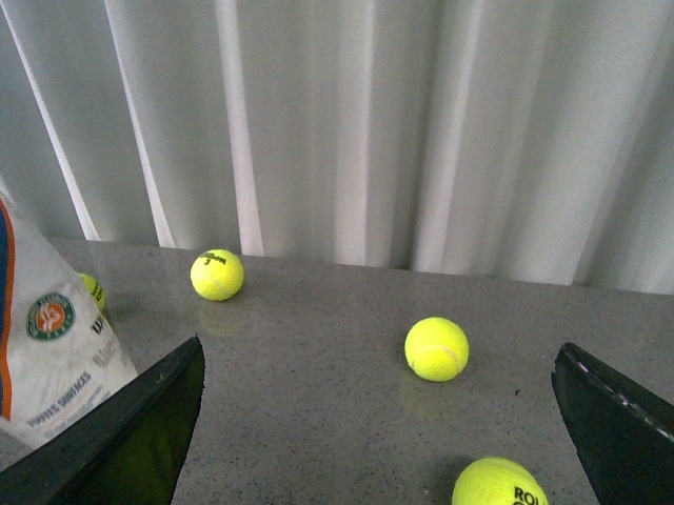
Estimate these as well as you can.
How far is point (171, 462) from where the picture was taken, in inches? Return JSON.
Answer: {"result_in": 3.3}
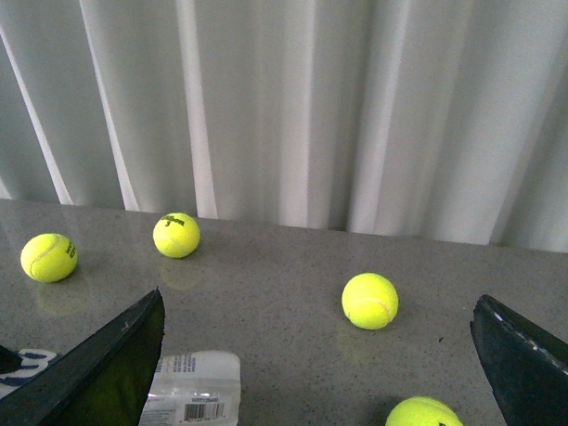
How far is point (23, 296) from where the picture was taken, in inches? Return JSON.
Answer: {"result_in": 19.7}
